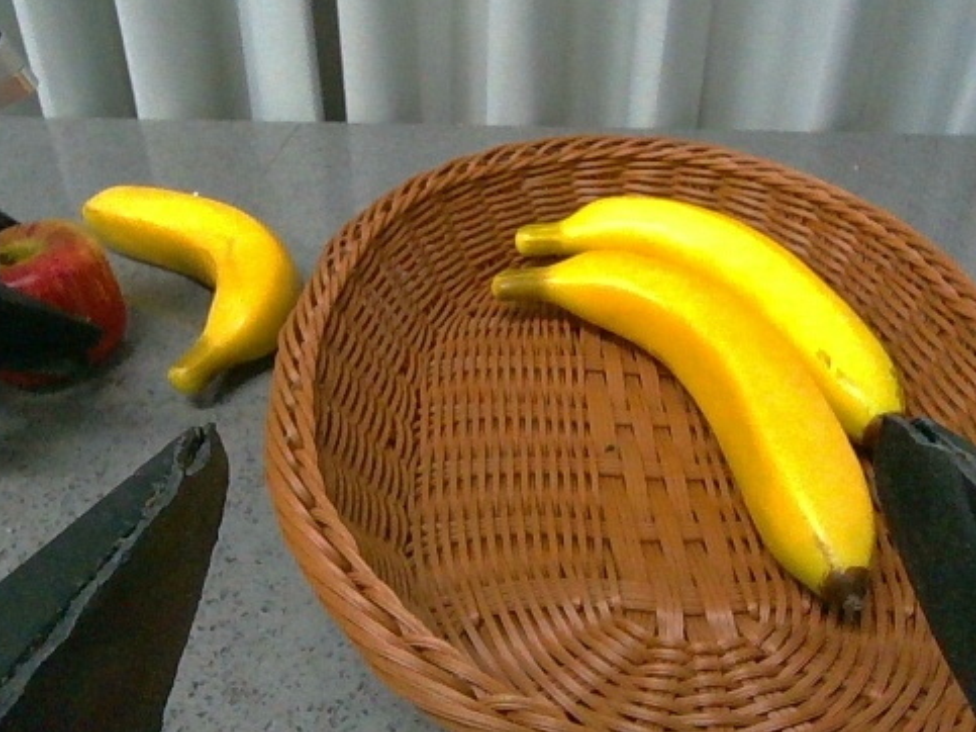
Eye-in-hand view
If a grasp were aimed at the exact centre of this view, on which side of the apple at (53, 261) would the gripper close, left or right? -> Right
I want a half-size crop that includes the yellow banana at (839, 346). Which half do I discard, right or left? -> Left
